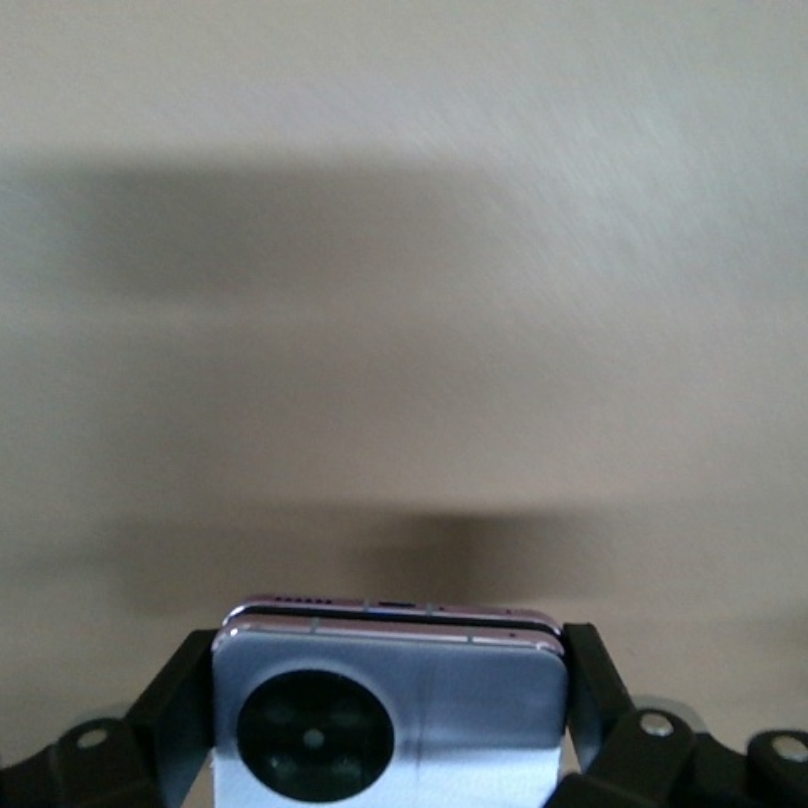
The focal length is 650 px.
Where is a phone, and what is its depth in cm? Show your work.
Location: (356, 702)
Edge pixels: (216, 701), (566, 701)
Size in the image = 566 - 216 = 350 px
Physical size ≈ 6.9 cm
Depth = focal length * physical size / size in the image = 650 * 6.9 / 350 = 12.8 cm
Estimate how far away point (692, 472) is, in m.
0.183
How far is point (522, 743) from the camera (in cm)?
12.8
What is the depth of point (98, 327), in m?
0.166
